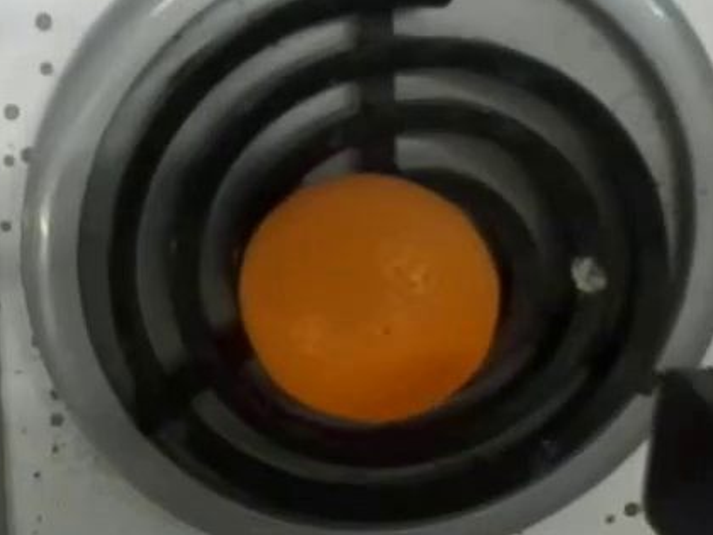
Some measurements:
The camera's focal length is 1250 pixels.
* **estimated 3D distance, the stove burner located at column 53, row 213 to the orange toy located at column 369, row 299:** 6 cm.
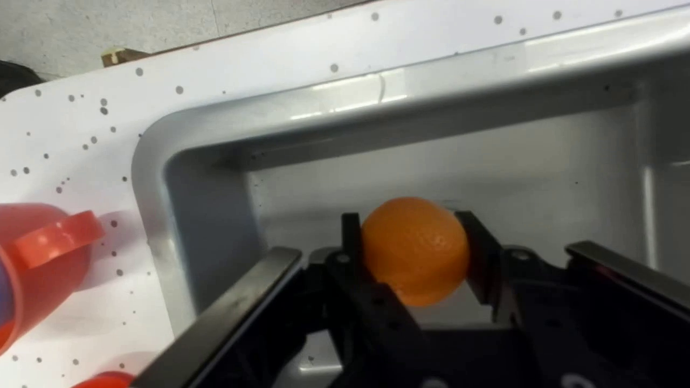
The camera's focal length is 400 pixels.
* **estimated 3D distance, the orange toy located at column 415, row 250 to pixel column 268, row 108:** 8 cm.
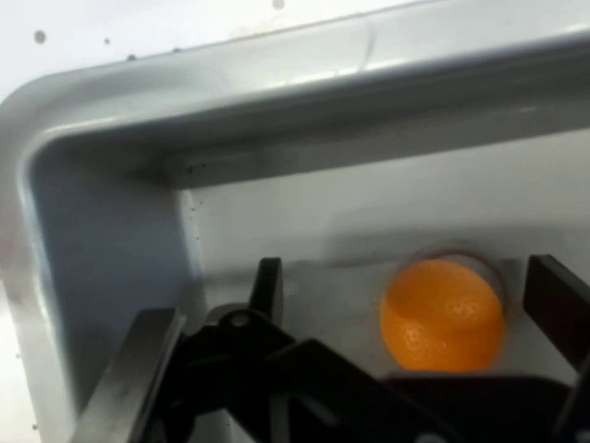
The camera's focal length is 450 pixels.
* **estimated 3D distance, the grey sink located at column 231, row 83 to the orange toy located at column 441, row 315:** 9 cm.
